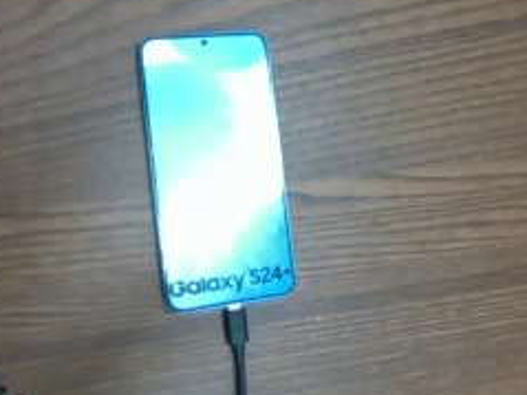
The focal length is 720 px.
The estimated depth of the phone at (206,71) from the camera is 16.4in.
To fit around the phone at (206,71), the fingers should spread 3.0in.
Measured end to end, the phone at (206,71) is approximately 6.1in.
